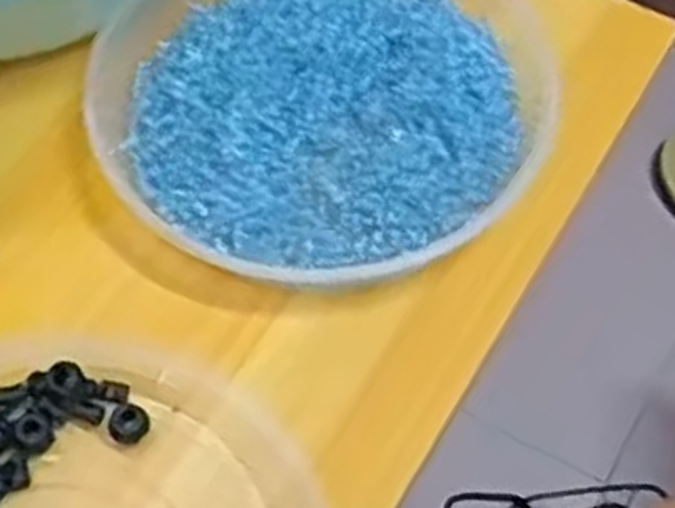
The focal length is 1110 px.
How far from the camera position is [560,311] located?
1.08 metres

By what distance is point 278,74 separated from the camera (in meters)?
0.57

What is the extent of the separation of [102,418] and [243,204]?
4.84 inches

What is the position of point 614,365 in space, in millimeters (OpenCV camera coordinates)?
(261, 105, 1039)

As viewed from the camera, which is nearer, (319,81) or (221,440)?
(221,440)

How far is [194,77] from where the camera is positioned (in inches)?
22.57

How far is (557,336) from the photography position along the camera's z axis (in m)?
1.07

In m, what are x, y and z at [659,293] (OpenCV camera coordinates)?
(0.317, 0.039, 1.087)

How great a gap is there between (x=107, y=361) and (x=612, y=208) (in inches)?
29.35

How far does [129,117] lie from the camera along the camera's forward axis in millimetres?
570

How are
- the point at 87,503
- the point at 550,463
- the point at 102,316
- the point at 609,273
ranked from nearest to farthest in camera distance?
the point at 87,503 → the point at 102,316 → the point at 550,463 → the point at 609,273

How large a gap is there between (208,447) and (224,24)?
22.9cm

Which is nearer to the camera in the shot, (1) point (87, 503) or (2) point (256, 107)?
(1) point (87, 503)

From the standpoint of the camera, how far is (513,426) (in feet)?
3.32

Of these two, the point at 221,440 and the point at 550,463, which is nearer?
the point at 221,440

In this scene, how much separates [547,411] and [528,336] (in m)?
0.08

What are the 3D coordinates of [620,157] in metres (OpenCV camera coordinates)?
(0.297, -0.100, 1.160)

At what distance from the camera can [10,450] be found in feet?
1.56

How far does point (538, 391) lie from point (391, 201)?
53.8cm

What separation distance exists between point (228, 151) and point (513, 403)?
555 millimetres

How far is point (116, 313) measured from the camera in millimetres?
526

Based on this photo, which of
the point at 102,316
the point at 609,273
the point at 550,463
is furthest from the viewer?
the point at 609,273

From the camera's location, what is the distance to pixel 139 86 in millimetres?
576
